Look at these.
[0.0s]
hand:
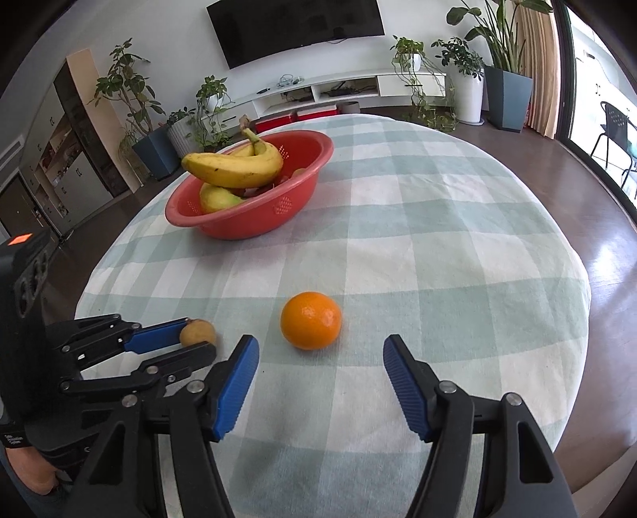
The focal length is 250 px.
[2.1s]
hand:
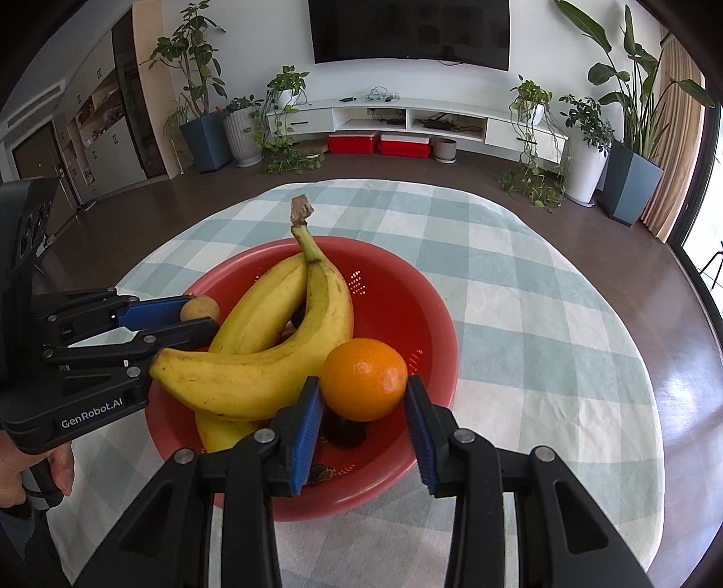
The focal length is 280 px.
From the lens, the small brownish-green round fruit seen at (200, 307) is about 0.154 m away.
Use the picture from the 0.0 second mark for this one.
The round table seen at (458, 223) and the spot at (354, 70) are 2.157 m apart.
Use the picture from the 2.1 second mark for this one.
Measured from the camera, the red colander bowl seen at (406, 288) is 0.177 m away.
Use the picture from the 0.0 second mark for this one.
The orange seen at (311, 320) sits 0.137 m from the camera.
